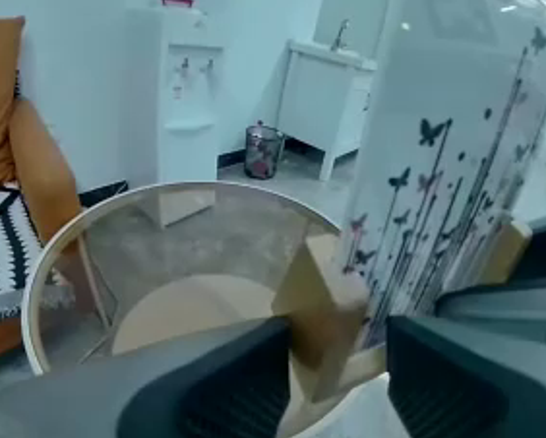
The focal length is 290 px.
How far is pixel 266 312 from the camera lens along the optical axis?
0.731m

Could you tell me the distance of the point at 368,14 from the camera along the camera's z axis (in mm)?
2125

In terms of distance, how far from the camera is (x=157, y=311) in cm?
69.5

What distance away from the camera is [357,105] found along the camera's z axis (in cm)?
160.4

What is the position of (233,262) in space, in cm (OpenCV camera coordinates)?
(-10.5, 11.6, 79.0)

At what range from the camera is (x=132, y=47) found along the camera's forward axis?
90.8cm

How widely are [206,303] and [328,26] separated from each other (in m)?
2.032

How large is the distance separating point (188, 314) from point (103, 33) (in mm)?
981

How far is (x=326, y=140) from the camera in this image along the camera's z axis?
1.667 meters

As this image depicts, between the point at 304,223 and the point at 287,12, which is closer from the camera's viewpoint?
the point at 304,223

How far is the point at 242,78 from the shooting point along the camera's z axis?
1.443 metres

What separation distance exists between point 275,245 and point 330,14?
1.904 metres

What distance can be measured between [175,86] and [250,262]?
64.7 centimetres

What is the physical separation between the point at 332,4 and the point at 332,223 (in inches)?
75.38

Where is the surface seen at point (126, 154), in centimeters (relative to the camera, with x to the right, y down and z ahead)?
(-61.9, -25.2, 117.6)

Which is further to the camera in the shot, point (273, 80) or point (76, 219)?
point (273, 80)

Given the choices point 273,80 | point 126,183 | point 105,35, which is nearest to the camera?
point 105,35

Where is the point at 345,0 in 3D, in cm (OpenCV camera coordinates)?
(51.1, -167.4, 181.0)

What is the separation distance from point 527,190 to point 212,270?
10.259 ft

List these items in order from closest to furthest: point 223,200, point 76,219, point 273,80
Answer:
point 76,219, point 223,200, point 273,80

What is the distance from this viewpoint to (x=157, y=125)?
95.7 cm

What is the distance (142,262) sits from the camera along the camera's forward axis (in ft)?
2.283

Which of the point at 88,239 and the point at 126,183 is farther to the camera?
the point at 126,183
